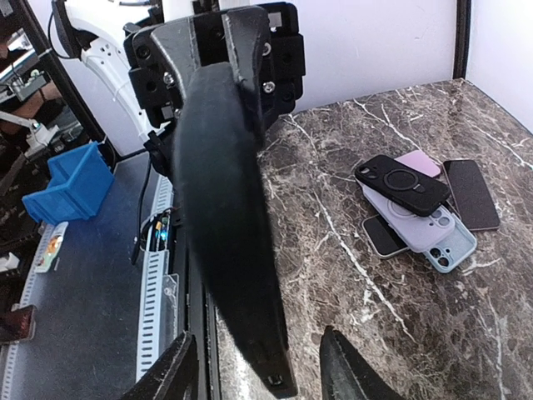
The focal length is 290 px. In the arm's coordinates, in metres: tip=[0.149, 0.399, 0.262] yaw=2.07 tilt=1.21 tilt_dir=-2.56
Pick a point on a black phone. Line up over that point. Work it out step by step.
Black phone: pixel (417, 192)
Going straight down, the gripper lands at: (310, 393)
Offset right in the picture ≈ 0.183 m
Offset up in the picture ≈ 0.231 m
Picture right, in the arm's axes = (cos(yaw), sin(yaw)) = (cos(2.07), sin(2.07)) = (-0.479, 0.878)
Picture up, in the arm's axes = (-sin(yaw), cos(yaw)) = (-0.878, -0.479)
Move = offset right × picture right + offset up × picture up = 0.183 × (-0.479, 0.878) + 0.231 × (-0.878, -0.479) = (-0.290, 0.050) m
Goal = tip + move = (0.149, 0.399) + (-0.290, 0.050) = (-0.141, 0.449) m
Distance to move = √((-0.290)² + 0.050²) = 0.294 m
Lined up already (within 0.02 m)? 0.294 ≥ 0.02, so no
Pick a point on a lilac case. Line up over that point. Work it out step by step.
Lilac case: pixel (420, 232)
Going straight down, the gripper lands at: (310, 393)
Offset right in the picture ≈ 0.166 m
Offset up in the picture ≈ 0.169 m
Picture right, in the arm's axes = (cos(yaw), sin(yaw)) = (cos(2.07), sin(2.07)) = (-0.479, 0.878)
Picture up, in the arm's axes = (-sin(yaw), cos(yaw)) = (-0.878, -0.479)
Move = offset right × picture right + offset up × picture up = 0.166 × (-0.479, 0.878) + 0.169 × (-0.878, -0.479) = (-0.228, 0.065) m
Goal = tip + move = (0.149, 0.399) + (-0.228, 0.065) = (-0.079, 0.464) m
Distance to move = √((-0.228)² + 0.065²) = 0.237 m
Lined up already (within 0.02 m)? 0.237 ≥ 0.02, so no
